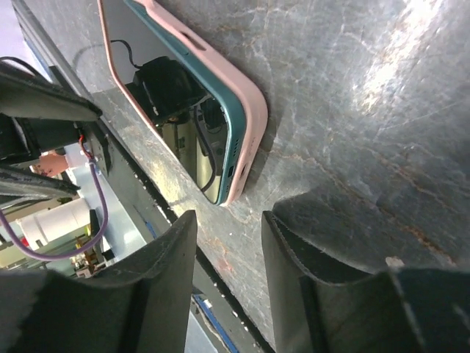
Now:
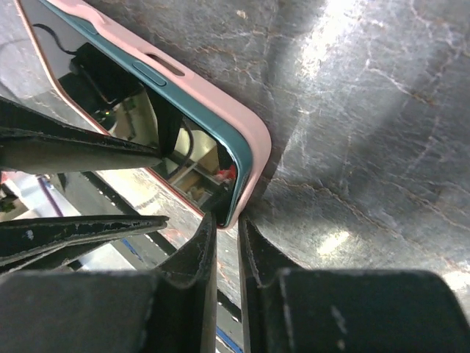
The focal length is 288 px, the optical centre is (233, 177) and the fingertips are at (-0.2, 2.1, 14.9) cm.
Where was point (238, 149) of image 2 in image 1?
[233, 112]
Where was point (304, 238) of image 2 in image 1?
[294, 215]
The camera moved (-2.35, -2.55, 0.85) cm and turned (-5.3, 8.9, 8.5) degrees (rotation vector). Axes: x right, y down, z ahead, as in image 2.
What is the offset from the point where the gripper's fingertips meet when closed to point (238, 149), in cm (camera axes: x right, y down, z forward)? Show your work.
Same point in image 1: (233, 112)
Lens distortion: small
Without the rotation = (233, 112) rotated by (5.3, -8.9, -8.5) degrees = (175, 86)
Shift in x = 175 - 238 = -63 px
Pixels from centre = 175 - 233 = -58 px
Depth = (focal length * move right - pixels from centre * move ahead) / shift = (288 * (-2.35) - (-58) * 0.85) / (-63) = (-676.8 - (-49.3)) / (-63) = -627.5 / (-63) = 10.0 cm
Right of the camera = (x - centre x) * depth / focal length = (238 - 233) * 10.0 / 288 = 0.2 cm
Down from the camera = (y - centre y) * depth / focal length = (149 - 177) * 10.0 / 288 = -1.0 cm
Offset = (right, down, depth) - fingertips = (0.2, -1.0, 10.0) - (-0.2, 2.1, 14.9) = (0.4, -3.1, -4.9) cm
Between the fingers? no
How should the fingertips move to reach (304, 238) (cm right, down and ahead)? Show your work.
Same point in image 1: (294, 215)
Lens distortion: small
Without the rotation = (294, 215) rotated by (5.3, -8.9, -8.5) degrees = (251, 182)
Shift in y = 182 - 238 = -56 px
Pixels from centre = 182 - 177 = 5 px
Depth = (focal length * move down - pixels from centre * move ahead) / shift = (288 * (-2.55) - 5 * 0.85) / (-56) = (-734.4 - 4.25) / (-56) = -738.65 / (-56) = 13.2 cm
Right of the camera = (x - centre x) * depth / focal length = (304 - 233) * 13.2 / 288 = 3.3 cm
Down from the camera = (y - centre y) * depth / focal length = (238 - 177) * 13.2 / 288 = 2.8 cm
Offset = (right, down, depth) - fingertips = (3.3, 2.8, 13.2) - (-0.2, 2.1, 14.9) = (3.5, 0.7, -1.7) cm
Between the fingers? maybe
